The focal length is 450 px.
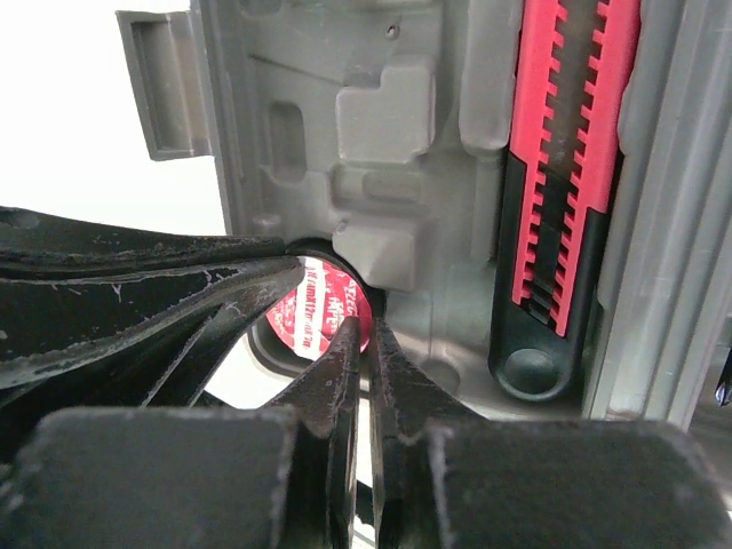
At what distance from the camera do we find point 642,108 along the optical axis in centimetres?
9.0

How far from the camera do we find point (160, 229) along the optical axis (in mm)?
199

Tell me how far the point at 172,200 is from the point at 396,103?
0.386 feet

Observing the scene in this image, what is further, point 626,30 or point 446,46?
point 446,46

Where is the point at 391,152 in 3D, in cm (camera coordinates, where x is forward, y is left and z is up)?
(12.2, -0.6, 3.3)

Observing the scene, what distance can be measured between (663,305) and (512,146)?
0.052m

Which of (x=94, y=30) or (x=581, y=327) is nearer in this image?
(x=581, y=327)

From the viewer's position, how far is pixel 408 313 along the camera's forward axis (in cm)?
14.6

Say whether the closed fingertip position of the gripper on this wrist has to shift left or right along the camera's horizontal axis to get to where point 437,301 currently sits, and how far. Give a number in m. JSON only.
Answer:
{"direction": "right", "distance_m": 0.024}

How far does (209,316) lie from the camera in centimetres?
12.2

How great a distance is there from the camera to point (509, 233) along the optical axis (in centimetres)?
11.4

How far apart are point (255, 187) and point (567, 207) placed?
9.7cm

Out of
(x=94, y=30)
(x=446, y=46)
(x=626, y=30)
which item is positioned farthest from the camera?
(x=94, y=30)

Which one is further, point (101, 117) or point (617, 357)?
point (101, 117)

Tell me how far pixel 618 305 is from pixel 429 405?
0.196 ft

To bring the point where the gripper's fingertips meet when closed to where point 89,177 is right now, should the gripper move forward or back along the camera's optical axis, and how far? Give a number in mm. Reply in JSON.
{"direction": "forward", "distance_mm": 58}

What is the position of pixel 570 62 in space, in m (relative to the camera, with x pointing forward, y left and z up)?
(0.096, -0.043, 0.046)

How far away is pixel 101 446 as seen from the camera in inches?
1.29

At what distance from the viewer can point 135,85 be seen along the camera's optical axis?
0.143 meters

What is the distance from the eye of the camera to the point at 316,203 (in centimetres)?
14.7

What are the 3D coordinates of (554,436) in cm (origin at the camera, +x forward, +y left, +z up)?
(3.4, -1.4, -1.2)

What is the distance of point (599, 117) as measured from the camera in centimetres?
9.5

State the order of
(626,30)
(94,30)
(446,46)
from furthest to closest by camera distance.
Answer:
(94,30)
(446,46)
(626,30)

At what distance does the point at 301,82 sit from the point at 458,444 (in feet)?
0.404

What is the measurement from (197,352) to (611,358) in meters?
0.113

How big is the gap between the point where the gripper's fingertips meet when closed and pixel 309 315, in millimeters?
21

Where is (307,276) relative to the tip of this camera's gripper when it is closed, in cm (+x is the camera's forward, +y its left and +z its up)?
(0.1, 1.9, 1.6)
